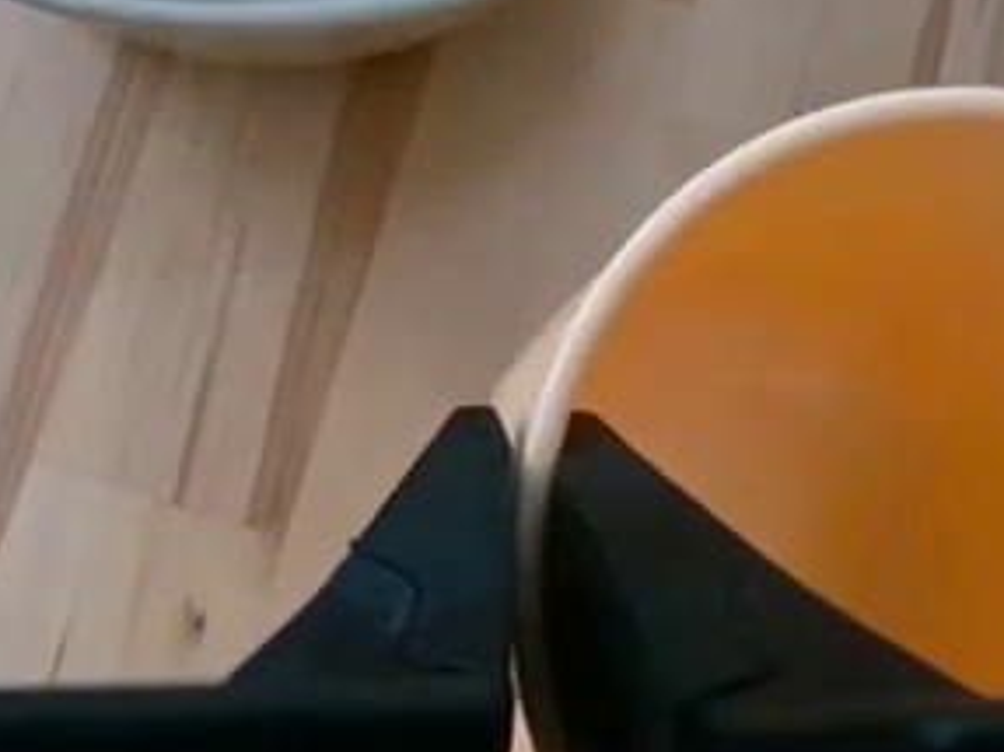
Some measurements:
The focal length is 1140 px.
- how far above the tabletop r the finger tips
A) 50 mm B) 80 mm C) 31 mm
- B) 80 mm
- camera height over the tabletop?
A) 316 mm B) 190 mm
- B) 190 mm
